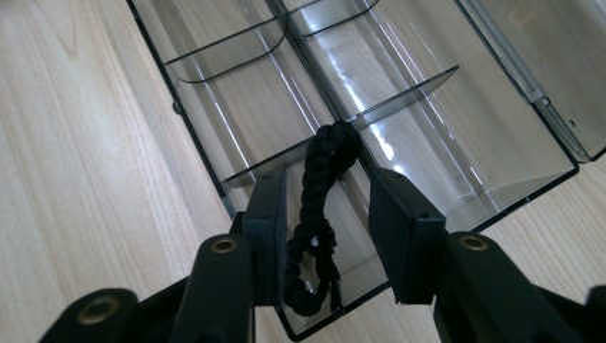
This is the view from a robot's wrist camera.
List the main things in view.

Clear compartment box, black braided cord, gripper fingers, wood-grain surface

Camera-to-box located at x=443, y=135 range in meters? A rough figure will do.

Approximately 0.17 m.

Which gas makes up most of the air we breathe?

Nitrogen

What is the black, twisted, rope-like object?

A braided cord

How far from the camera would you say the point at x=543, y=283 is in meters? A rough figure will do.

Approximately 0.15 m.

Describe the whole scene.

A black gripper reaches in from the bottom of the view, with a black braided cord between its fingers. Beyond it, an open see-through plastic box with dividers rests on a pale wood-grain surface.

